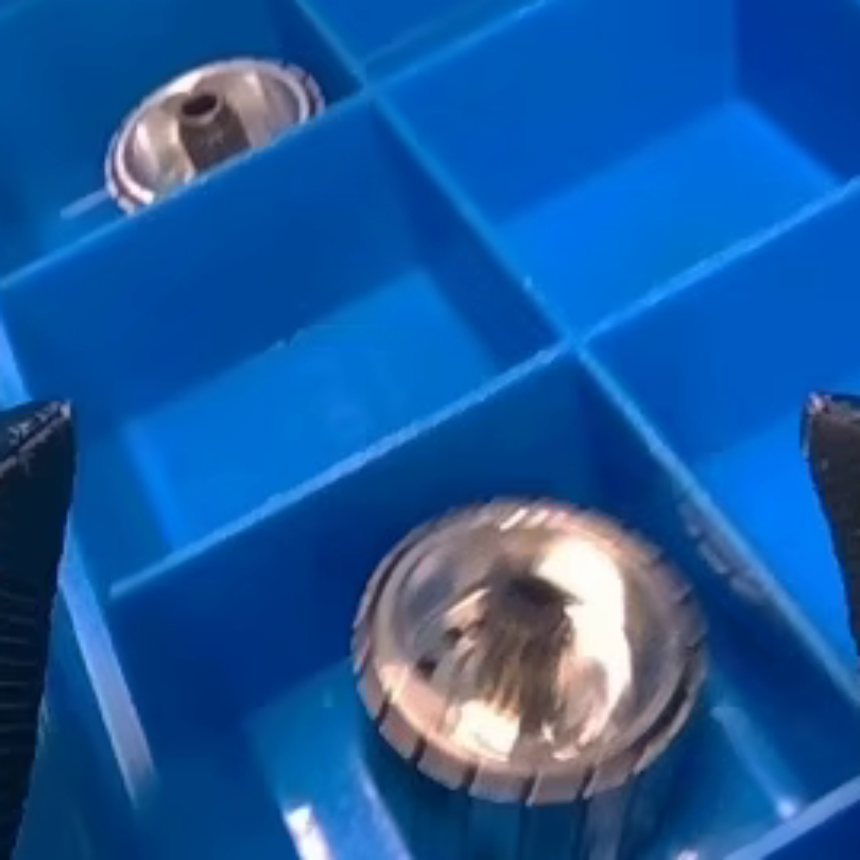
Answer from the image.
breadth of the rollers = 32 mm
estimated depth of the rollers = 123 mm
